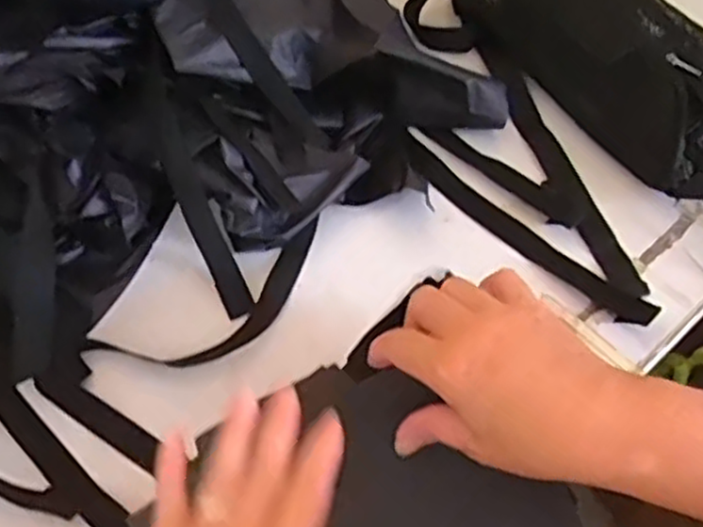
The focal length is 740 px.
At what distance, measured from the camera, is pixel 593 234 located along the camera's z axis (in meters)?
0.556

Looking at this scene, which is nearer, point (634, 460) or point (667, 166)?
point (634, 460)

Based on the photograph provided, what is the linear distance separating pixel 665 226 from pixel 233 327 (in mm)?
332

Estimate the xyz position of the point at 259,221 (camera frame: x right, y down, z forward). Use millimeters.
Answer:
(-66, -31, 538)

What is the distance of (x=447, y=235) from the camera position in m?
0.571

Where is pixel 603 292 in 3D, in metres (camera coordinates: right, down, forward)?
(0.181, 0.020, 0.531)

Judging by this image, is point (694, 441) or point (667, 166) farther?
point (667, 166)

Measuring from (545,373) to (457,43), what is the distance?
390 mm

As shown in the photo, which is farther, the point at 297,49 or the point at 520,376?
the point at 297,49

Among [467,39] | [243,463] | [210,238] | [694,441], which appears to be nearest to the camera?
[694,441]

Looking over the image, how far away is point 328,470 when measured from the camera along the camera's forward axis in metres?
0.366

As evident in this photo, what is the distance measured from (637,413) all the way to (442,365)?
0.092 metres

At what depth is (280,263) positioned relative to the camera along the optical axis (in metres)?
0.564

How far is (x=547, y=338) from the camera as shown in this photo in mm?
366

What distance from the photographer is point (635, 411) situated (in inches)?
13.27

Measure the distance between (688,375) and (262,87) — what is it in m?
0.540

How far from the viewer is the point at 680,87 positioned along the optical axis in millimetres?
542

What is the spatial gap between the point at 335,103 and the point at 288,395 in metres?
0.314

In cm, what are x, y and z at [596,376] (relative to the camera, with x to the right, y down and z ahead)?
(11.6, 5.4, 35.2)

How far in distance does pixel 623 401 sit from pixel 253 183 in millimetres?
300

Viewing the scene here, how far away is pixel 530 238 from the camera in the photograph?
21.92 inches

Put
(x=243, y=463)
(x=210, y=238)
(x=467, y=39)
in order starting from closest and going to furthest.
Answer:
(x=243, y=463) → (x=210, y=238) → (x=467, y=39)

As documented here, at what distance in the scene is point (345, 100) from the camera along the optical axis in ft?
2.062
